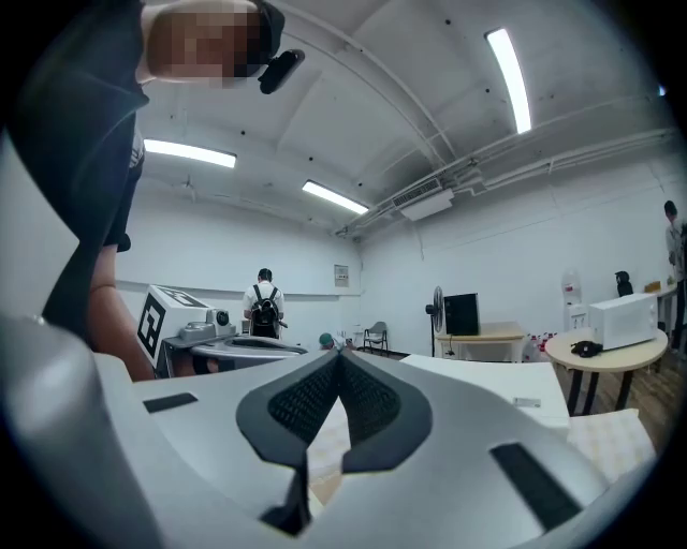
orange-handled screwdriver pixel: no orange-handled screwdriver visible
